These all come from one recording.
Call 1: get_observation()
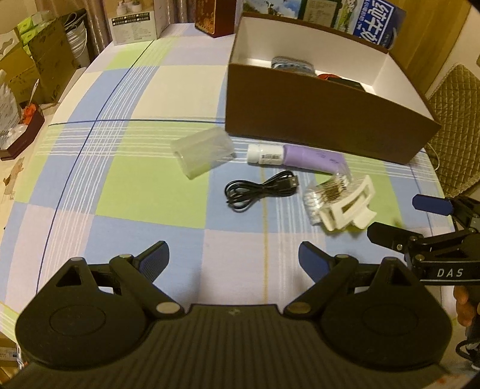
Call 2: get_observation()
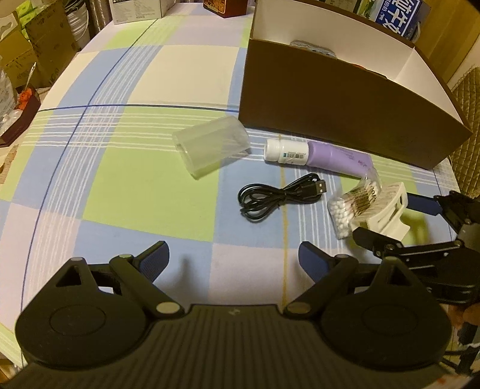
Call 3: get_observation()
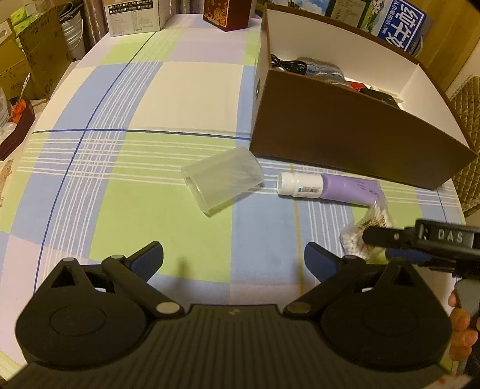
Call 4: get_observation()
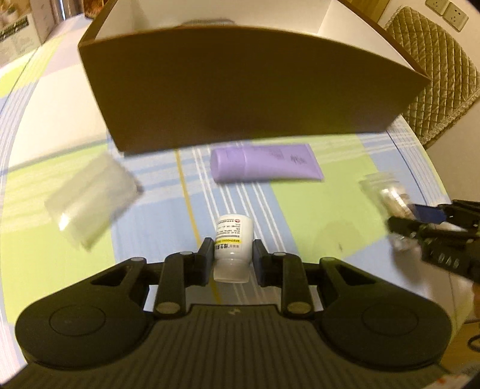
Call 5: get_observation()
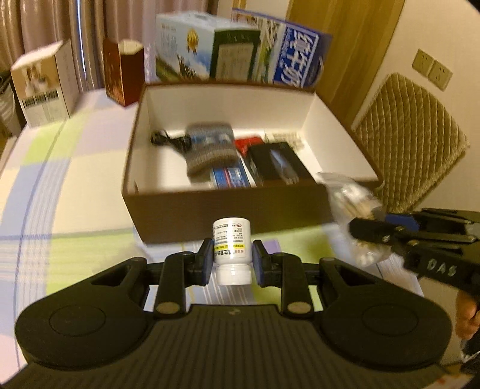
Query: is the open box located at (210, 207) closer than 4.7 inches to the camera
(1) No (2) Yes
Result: 1
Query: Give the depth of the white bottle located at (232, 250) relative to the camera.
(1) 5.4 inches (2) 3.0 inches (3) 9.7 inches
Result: 1
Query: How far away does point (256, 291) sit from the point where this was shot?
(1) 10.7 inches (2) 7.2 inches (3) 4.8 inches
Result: 1
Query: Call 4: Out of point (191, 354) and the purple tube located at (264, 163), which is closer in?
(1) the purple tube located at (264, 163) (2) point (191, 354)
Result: 2
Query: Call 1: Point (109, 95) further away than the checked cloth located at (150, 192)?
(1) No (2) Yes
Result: 2
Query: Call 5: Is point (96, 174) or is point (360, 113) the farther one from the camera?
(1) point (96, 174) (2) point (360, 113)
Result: 2
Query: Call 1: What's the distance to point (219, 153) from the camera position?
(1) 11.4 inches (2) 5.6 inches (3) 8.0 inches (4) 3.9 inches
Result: 1
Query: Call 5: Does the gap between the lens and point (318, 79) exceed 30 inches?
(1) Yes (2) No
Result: 2
